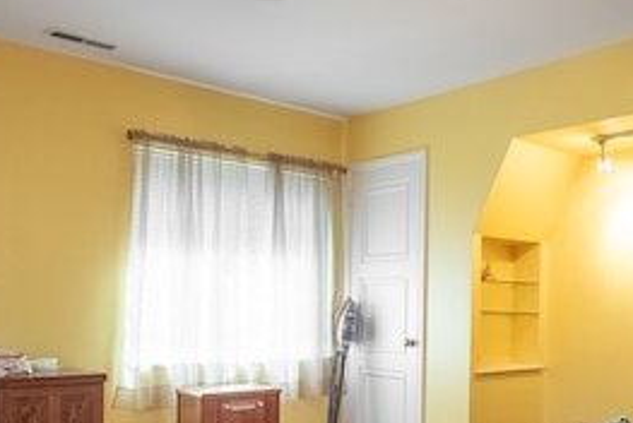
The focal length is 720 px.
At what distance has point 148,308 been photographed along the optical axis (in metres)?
4.85

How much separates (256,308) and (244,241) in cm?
48

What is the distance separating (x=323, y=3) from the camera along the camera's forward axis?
3.71 metres

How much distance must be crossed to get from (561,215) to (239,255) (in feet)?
7.57

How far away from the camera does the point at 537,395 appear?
4995 mm

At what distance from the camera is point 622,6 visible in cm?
343

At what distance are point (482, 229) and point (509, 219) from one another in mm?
238

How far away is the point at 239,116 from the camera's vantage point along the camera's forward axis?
5432 mm

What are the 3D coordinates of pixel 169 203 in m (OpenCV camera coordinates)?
(-0.90, -0.02, 5.02)

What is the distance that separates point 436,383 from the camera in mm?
4811

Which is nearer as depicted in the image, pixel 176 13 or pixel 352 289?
pixel 176 13

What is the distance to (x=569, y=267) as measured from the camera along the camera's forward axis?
16.3 feet

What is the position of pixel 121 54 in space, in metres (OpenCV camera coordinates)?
(-1.09, -0.89, 4.78)

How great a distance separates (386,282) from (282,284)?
0.75 metres

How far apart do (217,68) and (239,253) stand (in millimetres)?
1208

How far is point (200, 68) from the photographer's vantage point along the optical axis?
493 centimetres

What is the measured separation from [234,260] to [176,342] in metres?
0.67

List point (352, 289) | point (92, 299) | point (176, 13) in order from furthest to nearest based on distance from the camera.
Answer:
point (352, 289)
point (92, 299)
point (176, 13)

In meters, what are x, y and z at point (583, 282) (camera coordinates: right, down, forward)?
(1.88, 0.49, 4.83)

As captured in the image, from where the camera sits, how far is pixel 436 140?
506cm

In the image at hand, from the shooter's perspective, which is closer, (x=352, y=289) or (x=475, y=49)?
(x=475, y=49)

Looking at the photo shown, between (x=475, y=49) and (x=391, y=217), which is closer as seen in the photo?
(x=475, y=49)

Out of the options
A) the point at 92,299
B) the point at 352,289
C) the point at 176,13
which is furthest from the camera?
the point at 352,289
